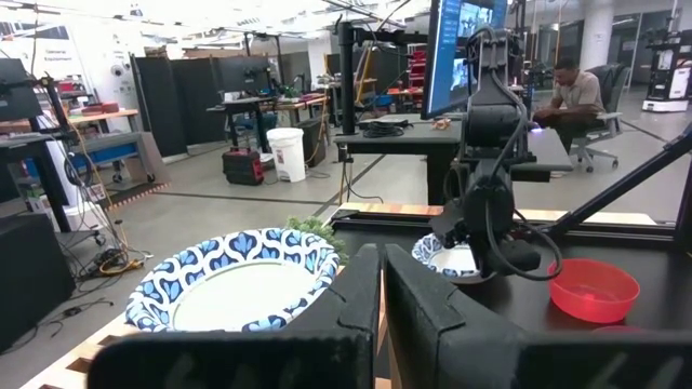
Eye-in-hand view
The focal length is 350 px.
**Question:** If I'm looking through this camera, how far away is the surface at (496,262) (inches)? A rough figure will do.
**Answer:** Close to 18 inches.

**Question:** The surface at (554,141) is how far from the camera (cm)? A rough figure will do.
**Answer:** The camera is 136 centimetres from the surface at (554,141).

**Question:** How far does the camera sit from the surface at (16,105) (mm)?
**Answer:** Close to 2327 millimetres.

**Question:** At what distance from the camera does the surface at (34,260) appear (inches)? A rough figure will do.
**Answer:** Its depth is about 82 inches.

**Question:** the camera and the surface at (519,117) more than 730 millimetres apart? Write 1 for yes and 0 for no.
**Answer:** 0

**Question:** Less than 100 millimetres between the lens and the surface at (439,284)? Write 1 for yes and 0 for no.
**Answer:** 1

